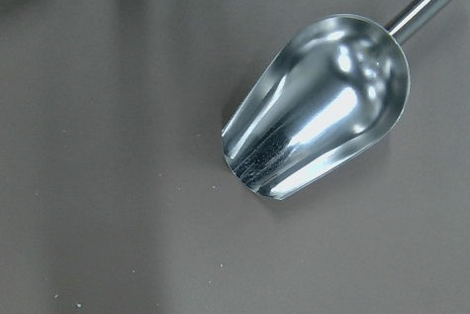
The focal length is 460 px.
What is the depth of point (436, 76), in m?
0.368
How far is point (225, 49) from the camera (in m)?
0.365
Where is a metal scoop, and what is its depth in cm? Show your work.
Location: (330, 95)
Endpoints: (306, 27), (401, 113)
Span in the image = √((401 − 306)² + (113 − 27)²) = 128 px
Real span ≈ 9.2 cm
Depth = focal length × real span ÷ span in the image = 460 × 9.2 ÷ 128 = 33.1 cm
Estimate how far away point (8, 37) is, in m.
0.361
